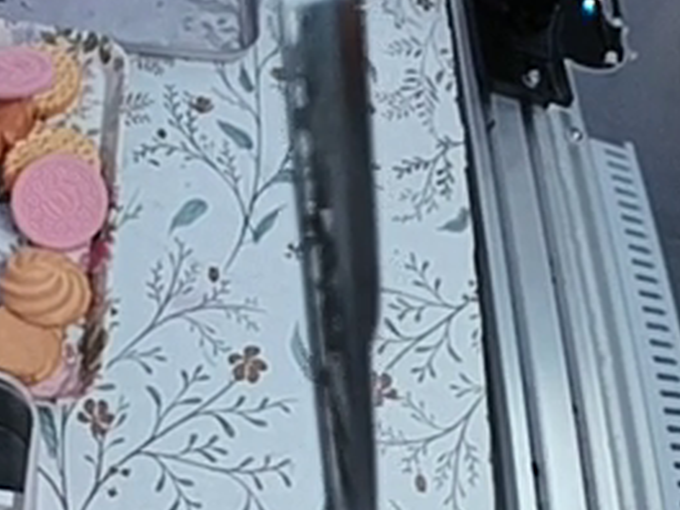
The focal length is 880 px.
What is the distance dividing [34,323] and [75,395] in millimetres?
34

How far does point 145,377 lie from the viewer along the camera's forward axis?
37.3 cm

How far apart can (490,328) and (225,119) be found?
0.18 metres

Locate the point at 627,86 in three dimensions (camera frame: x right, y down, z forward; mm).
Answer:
(212, -124, 616)

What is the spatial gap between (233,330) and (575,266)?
0.21 metres

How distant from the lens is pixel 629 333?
1.582 ft

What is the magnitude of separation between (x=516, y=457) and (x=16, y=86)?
0.983ft

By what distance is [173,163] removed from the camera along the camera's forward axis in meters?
0.44

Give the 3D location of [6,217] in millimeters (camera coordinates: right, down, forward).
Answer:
(-154, -17, 385)

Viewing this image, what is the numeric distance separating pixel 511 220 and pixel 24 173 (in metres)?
0.27

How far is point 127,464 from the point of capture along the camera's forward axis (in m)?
0.35

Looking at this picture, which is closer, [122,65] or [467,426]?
[467,426]

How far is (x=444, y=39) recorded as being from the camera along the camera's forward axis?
1.877 ft

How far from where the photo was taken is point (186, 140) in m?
0.45

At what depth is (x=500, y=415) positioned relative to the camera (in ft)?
1.40

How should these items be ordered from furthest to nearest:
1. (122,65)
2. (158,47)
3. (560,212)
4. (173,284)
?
1. (560,212)
2. (158,47)
3. (122,65)
4. (173,284)

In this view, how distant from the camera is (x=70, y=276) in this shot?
0.36 metres

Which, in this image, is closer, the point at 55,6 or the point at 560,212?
the point at 55,6

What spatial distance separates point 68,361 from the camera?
35.6 cm

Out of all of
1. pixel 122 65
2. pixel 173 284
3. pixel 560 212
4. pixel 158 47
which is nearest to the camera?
pixel 173 284

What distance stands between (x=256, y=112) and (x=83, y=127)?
0.321 ft

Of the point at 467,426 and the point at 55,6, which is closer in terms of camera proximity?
the point at 467,426

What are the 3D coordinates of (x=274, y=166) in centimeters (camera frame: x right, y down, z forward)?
(-3.5, -4.7, 46.1)
